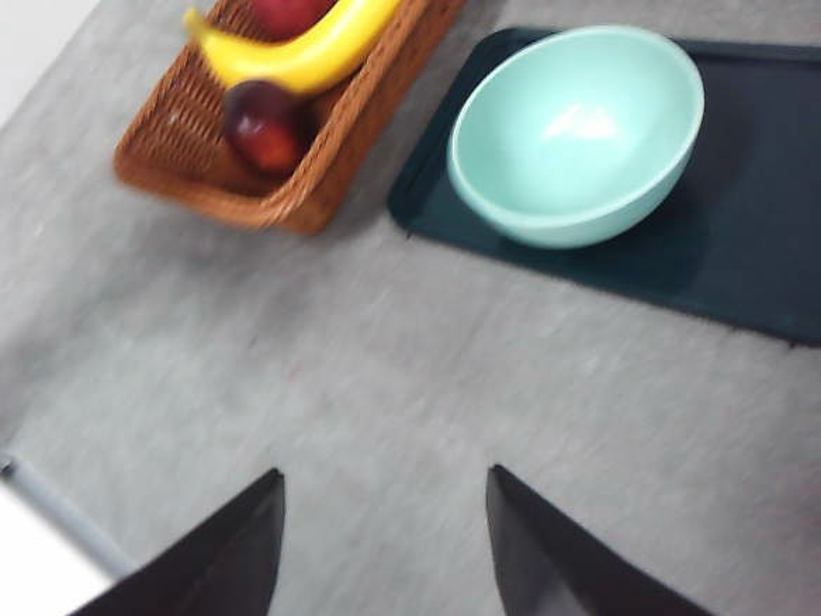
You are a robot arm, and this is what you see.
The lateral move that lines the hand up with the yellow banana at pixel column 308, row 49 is 5.2 cm to the left.
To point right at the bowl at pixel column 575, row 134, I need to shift 11.2 cm to the right and 4.7 cm up.
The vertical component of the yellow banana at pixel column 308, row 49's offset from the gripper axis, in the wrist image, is 9.7 cm up.
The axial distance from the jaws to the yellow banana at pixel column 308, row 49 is 38.3 cm.
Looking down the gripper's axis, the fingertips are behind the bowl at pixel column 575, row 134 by 28.5 cm.
